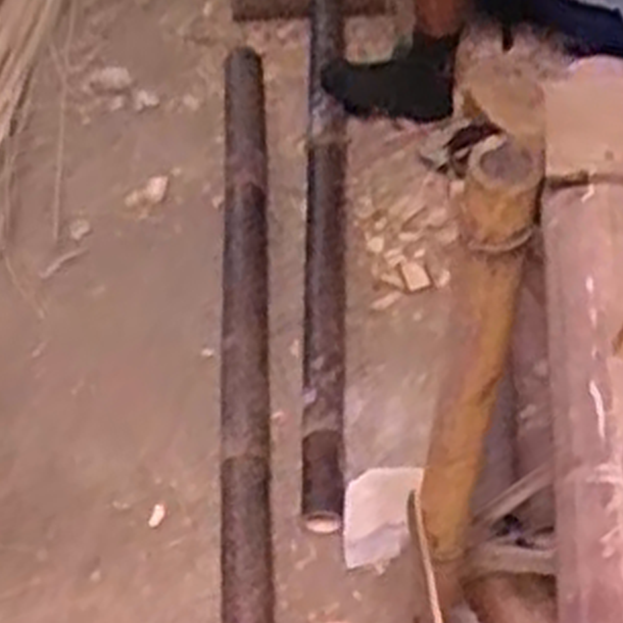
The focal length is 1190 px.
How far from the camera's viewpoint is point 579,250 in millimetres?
696

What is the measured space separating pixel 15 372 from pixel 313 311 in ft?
1.62

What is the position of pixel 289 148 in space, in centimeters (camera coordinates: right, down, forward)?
(-4.2, -30.1, 228.8)

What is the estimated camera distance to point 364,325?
197.8cm

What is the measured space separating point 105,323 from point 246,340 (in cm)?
25.0

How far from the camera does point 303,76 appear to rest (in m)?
2.44

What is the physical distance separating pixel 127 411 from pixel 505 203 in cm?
118.8

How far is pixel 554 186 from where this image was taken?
0.74 meters

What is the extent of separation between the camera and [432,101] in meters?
2.27

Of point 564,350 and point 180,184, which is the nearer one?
point 564,350

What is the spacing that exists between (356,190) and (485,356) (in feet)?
4.31

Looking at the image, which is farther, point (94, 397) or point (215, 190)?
point (215, 190)

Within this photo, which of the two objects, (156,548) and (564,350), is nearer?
(564,350)

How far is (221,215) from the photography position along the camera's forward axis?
217.1 centimetres

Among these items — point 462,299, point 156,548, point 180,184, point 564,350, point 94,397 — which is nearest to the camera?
point 564,350

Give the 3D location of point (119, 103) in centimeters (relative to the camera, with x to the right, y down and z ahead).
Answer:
(-36.6, -39.1, 234.1)

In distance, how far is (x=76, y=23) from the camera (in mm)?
2861

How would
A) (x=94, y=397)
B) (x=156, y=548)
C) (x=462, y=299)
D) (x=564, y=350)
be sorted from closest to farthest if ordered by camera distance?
(x=564, y=350) < (x=462, y=299) < (x=156, y=548) < (x=94, y=397)

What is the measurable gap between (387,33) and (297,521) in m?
1.15

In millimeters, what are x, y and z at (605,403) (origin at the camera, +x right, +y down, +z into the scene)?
(152, 47, 612)

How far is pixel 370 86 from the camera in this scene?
234.6cm

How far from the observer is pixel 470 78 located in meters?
2.48

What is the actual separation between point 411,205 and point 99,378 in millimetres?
633
